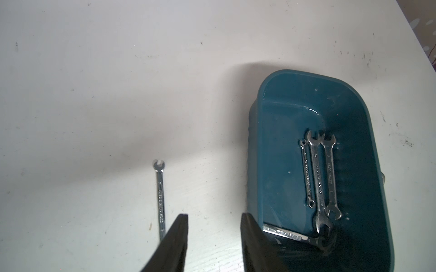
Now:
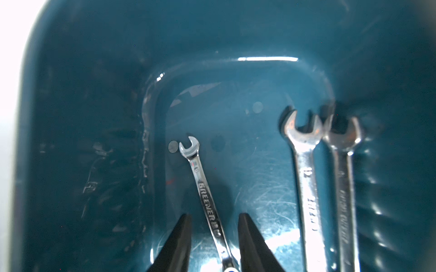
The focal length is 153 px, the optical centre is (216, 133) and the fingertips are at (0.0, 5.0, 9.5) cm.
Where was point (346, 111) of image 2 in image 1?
[330, 132]
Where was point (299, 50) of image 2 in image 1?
[312, 106]
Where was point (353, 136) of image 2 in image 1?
[333, 141]
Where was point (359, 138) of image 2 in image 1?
[335, 142]
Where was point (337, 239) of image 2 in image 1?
[327, 182]
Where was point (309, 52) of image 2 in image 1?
[316, 107]
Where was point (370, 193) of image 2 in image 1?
[338, 163]
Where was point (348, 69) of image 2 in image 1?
[330, 117]
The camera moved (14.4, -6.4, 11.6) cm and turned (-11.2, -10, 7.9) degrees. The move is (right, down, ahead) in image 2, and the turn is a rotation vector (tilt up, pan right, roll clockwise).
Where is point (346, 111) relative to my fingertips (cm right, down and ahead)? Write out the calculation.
Same point in image 1: (330, 132)
Lens distortion: small
Without the rotation = (330, 132) rotated by (11.2, 10, -7.9) degrees = (380, 78)
Parallax in x = 380 - 346 = 34 px
Pixels from centre = 380 - 216 = 164 px
Depth = (focal length * move right - pixels from centre * move ahead) / parallax = (153 * 14.4 - 164 * 11.6) / 34 = (2203.2 - 1902.4) / 34 = 300.8 / 34 = 8.8 cm
Right of the camera = (x - centre x) * depth / focal length = (346 - 216) * 8.8 / 153 = 7.5 cm
Down from the camera = (y - centre y) * depth / focal length = (111 - 133) * 8.8 / 153 = -1.3 cm
From the fingertips = (right, down, depth) - fingertips = (7.5, -1.3, 8.8) - (0.0, 5.0, 9.5) = (7.5, -6.3, -0.7) cm
Between the fingers? no
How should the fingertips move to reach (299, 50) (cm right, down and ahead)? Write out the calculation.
Same point in image 1: (312, 106)
Lens distortion: small
Without the rotation = (312, 106) rotated by (11.2, 10, -7.9) degrees = (355, 49)
Parallax in x = 355 - 299 = 56 px
Pixels from centre = 355 - 216 = 139 px
Depth = (focal length * move right - pixels from centre * move ahead) / parallax = (153 * 14.4 - 139 * 11.6) / 56 = (2203.2 - 1612.4) / 56 = 590.8 / 56 = 10.5 cm
Right of the camera: about 5.8 cm
Down from the camera: about -5.4 cm
From the fingertips = (right, down, depth) - fingertips = (5.8, -5.4, 10.5) - (0.0, 5.0, 9.5) = (5.8, -10.4, 1.0) cm
Between the fingers? no
